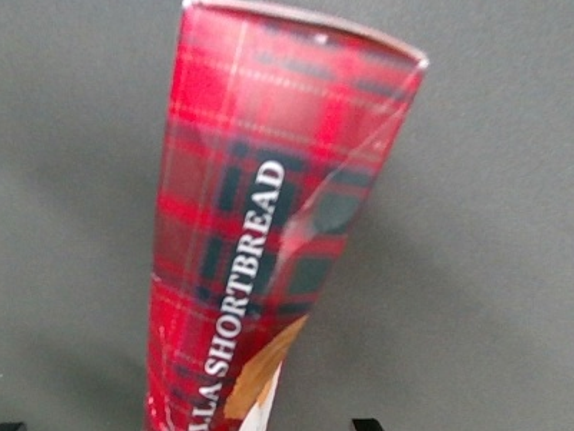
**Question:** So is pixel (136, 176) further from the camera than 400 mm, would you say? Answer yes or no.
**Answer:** No.

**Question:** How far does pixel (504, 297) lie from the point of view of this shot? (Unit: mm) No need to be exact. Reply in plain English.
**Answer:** The range from the camera to pixel (504, 297) is 222 mm.

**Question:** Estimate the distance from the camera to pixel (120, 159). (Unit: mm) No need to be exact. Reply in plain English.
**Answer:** From the lens, pixel (120, 159) is about 205 mm away.

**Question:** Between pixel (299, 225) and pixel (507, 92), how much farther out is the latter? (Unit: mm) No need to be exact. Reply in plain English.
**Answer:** Compared with pixel (299, 225), pixel (507, 92) is farther from the lens by 98 mm.

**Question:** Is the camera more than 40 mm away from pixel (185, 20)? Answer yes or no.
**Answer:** Yes.

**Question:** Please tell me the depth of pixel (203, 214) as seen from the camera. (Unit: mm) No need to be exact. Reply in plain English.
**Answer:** Relative to the camera, pixel (203, 214) sits at a depth of 100 mm.

